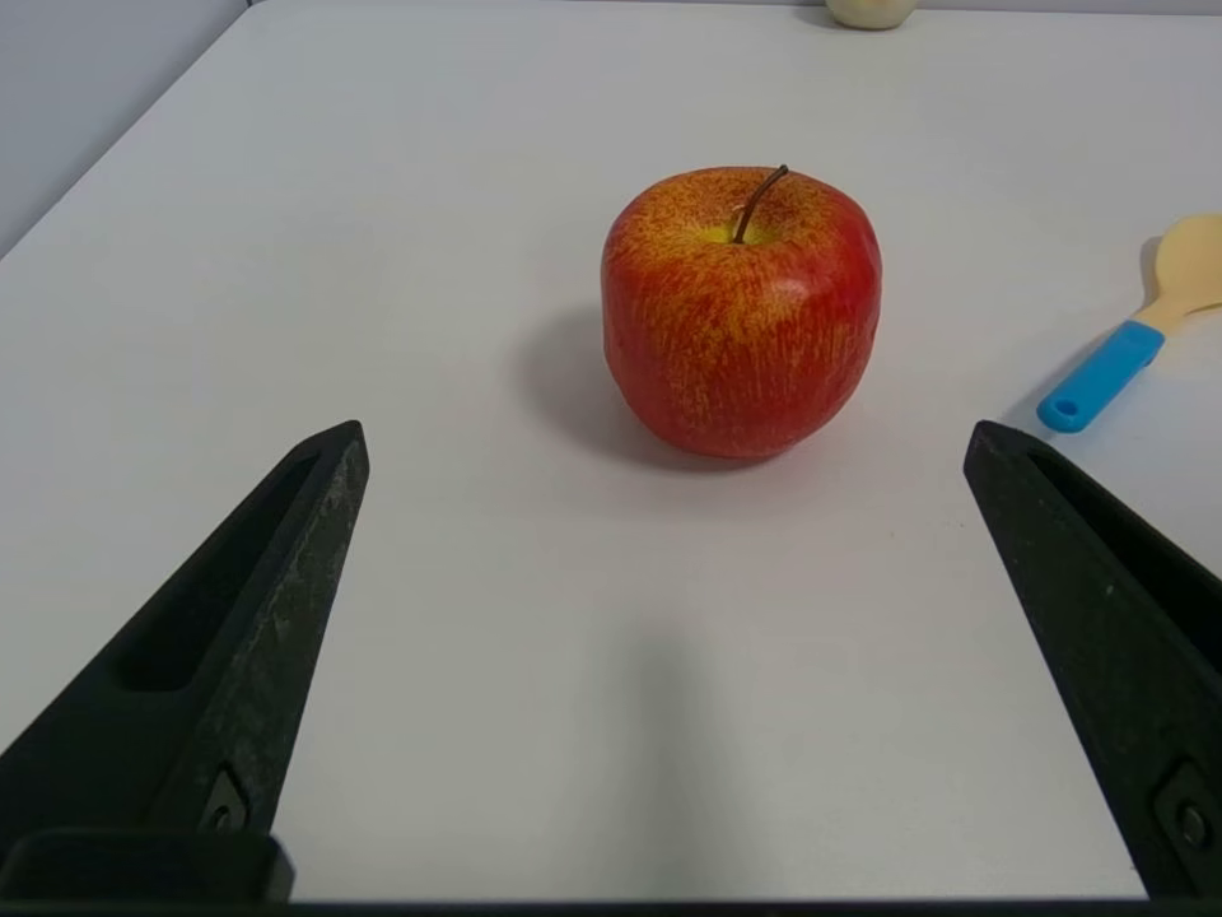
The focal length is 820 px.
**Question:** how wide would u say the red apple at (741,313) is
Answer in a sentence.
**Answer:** The width across the red apple at (741,313) works out to 71 mm.

